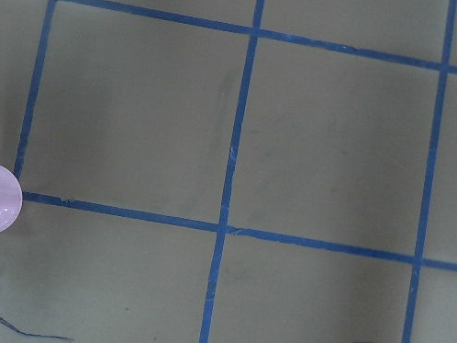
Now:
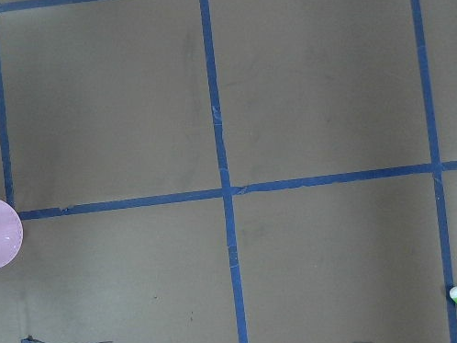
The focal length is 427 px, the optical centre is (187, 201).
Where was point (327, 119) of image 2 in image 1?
[331, 188]
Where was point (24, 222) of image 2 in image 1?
[24, 201]
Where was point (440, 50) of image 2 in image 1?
[448, 156]
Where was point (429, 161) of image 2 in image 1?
[412, 253]
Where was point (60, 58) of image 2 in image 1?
[104, 60]
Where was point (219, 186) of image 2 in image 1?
[216, 221]
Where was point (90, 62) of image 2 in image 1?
[130, 72]
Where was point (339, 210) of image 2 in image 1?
[320, 275]
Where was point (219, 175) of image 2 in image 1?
[219, 211]
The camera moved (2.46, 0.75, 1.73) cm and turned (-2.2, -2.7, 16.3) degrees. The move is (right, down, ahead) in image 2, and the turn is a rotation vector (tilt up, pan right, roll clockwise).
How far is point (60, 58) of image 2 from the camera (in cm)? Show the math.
Same point in image 1: (104, 60)
Lens distortion: small
With the camera's turn undone = (104, 60) rotated by (2.2, 2.7, -16.3) degrees = (85, 70)
Disparity in x = 85 - 60 = 25 px
Pixels from centre = 85 - 187 = -102 px
Depth = (focal length × move right - pixels from centre × move ahead) / disparity = (427 × 2.46 - (-102) × 1.73) / 25 = (1050.42 - (-176.46)) / 25 = 1226.88 / 25 = 49.1 cm
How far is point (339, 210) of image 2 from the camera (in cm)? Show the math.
Same point in image 1: (320, 275)
Lens distortion: small
With the camera's turn undone = (320, 275) rotated by (2.2, 2.7, -16.3) degrees = (355, 216)
Disparity in x = 355 - 339 = 16 px
Pixels from centre = 355 - 187 = 168 px
Depth = (focal length × move right - pixels from centre × move ahead) / disparity = (427 × 2.46 - 168 × 1.73) / 16 = (1050.42 - 290.64) / 16 = 759.78 / 16 = 47.5 cm
